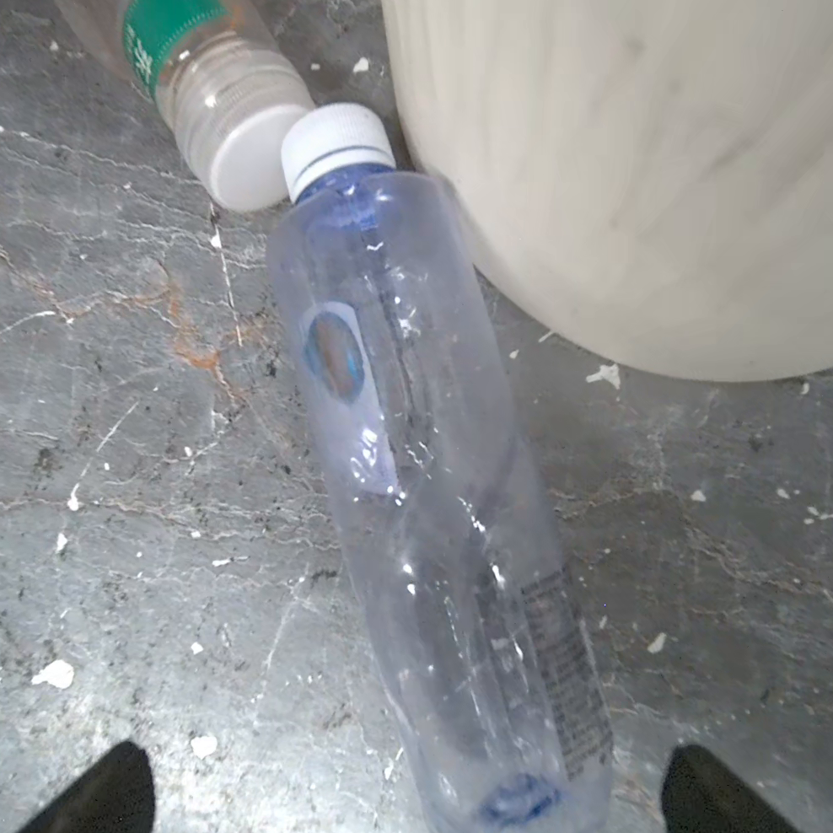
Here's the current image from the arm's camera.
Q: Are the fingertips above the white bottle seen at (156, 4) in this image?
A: No
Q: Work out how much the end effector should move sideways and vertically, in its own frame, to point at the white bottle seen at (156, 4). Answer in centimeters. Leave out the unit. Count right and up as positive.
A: (-6.6, 11.8)
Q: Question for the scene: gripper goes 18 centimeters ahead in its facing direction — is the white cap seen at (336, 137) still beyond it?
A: No
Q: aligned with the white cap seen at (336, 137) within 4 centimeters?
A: No
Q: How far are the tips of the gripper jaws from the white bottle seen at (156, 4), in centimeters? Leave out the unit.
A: 18.5
